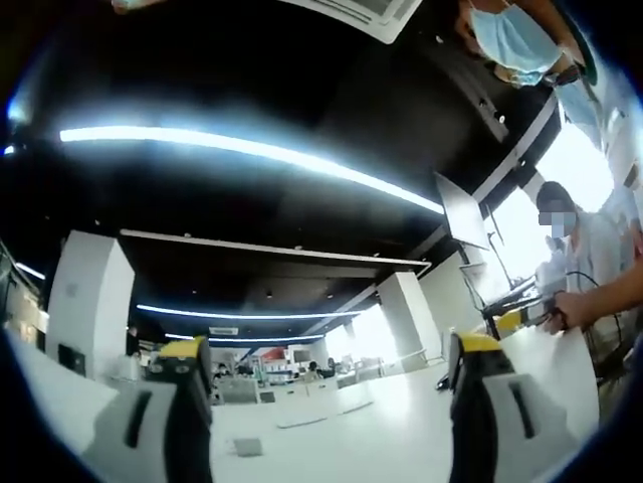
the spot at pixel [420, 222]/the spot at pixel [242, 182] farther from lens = the spot at pixel [420, 222]
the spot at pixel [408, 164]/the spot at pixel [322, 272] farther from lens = the spot at pixel [322, 272]
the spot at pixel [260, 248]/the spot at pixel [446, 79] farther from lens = the spot at pixel [260, 248]
